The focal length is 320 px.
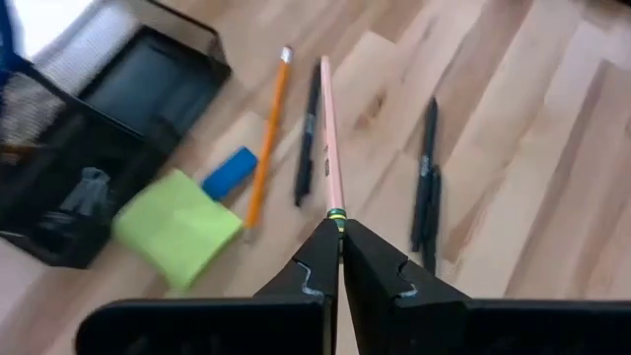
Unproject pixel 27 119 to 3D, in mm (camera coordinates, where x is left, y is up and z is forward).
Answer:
(241, 50, 262)

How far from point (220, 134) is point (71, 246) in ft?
0.45

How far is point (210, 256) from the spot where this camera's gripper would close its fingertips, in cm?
15.8

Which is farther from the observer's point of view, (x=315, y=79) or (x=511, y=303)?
(x=315, y=79)

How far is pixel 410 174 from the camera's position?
0.28 m

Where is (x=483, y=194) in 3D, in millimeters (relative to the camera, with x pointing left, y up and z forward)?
(-145, -13, 277)

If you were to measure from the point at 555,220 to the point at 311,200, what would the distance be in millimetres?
212

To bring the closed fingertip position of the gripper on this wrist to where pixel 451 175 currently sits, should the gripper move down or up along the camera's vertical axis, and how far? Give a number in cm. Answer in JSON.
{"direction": "up", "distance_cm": 2.4}

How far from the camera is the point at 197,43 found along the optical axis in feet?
0.93

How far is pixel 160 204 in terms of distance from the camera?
24.8 cm

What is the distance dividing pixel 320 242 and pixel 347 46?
280mm

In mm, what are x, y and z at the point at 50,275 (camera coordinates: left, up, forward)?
(200, -72, 237)

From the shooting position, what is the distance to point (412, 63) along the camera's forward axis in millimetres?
318

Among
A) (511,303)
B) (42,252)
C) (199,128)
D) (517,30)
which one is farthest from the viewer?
(517,30)

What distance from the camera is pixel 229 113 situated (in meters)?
0.29

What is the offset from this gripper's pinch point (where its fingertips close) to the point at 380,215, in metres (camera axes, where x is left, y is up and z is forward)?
(-0.042, -0.010, 0.157)

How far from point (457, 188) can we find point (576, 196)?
10.9 cm

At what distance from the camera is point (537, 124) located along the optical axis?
0.30 metres

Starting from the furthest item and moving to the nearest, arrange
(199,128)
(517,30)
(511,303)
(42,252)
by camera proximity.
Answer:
1. (517,30)
2. (199,128)
3. (42,252)
4. (511,303)

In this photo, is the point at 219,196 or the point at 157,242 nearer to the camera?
the point at 157,242

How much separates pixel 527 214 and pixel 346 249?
0.25m

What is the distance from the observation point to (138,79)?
29.1 centimetres

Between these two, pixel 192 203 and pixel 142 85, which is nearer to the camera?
pixel 192 203

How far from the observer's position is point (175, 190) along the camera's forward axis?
0.26 m

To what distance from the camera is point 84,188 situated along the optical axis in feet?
0.81

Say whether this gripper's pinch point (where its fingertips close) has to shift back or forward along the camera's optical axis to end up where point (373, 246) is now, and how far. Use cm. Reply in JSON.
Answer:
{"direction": "back", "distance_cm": 2.8}

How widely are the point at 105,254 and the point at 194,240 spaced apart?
73mm
